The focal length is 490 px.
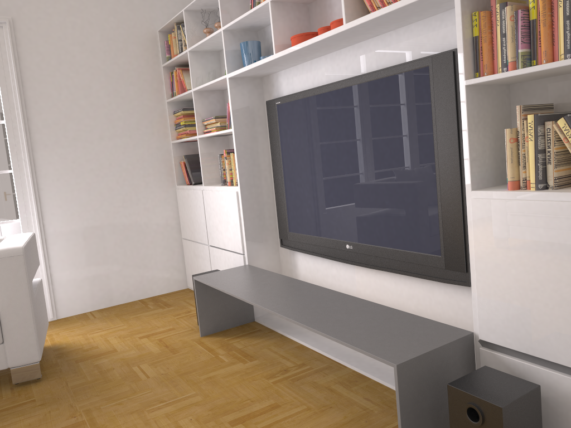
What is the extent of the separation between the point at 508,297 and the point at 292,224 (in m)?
1.82

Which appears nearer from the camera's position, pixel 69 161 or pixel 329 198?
pixel 329 198

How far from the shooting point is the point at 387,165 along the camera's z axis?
2594mm

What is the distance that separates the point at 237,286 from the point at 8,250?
1.36m

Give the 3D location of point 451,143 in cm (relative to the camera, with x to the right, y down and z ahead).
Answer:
(75, -27, 223)

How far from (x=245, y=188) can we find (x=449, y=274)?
5.72ft

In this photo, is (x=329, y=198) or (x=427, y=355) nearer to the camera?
(x=427, y=355)

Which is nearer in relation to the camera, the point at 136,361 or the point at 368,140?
the point at 368,140

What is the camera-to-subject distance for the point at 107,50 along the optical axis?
4.39 metres

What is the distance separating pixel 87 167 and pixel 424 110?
3119mm

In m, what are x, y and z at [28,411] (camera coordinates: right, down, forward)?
(-1.37, 1.11, 2.64)

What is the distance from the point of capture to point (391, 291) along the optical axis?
2.82 meters

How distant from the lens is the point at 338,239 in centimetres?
304

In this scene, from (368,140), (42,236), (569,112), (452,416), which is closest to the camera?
(452,416)

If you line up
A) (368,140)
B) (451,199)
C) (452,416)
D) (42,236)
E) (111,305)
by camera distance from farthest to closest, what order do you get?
(111,305), (42,236), (368,140), (451,199), (452,416)

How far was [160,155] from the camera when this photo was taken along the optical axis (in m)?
4.68

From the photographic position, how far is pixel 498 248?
6.07ft

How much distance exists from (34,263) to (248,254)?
146 centimetres

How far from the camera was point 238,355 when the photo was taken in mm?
3103

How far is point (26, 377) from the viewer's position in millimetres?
2961

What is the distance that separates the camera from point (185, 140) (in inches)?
175

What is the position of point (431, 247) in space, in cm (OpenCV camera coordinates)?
(71, 21, 241)

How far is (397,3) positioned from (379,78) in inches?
18.9
